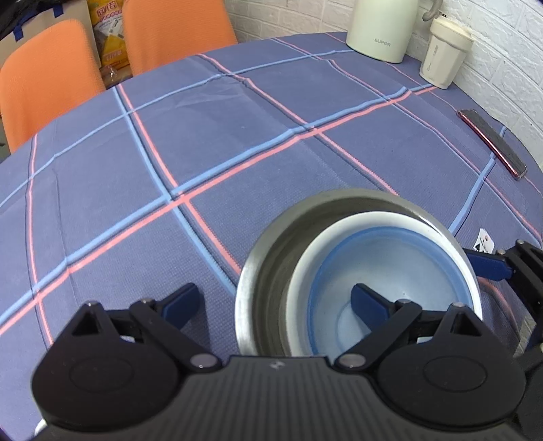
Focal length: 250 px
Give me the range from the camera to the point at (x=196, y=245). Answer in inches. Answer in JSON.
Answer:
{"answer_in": 6.6}
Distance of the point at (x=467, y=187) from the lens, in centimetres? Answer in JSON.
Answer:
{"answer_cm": 22.6}
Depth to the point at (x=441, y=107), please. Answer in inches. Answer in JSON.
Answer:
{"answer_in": 12.8}
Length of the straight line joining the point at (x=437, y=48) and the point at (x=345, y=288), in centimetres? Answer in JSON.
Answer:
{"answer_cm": 48.2}
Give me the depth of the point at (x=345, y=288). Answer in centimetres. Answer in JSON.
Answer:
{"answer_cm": 13.6}
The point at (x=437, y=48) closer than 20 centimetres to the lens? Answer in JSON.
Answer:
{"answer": false}
